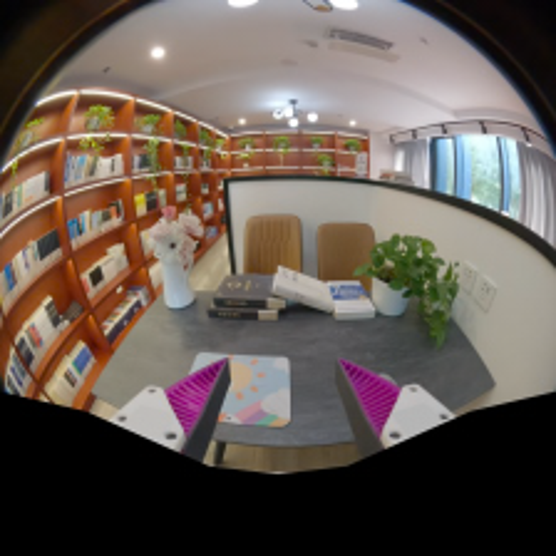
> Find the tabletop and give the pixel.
311,361
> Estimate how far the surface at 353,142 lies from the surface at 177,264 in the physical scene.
Roughly 4.81 m.
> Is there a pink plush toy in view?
no
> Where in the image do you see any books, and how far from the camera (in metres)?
279,294, 0.69 m
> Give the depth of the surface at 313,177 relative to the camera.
The camera is 1.48 m from the surface at 313,177.
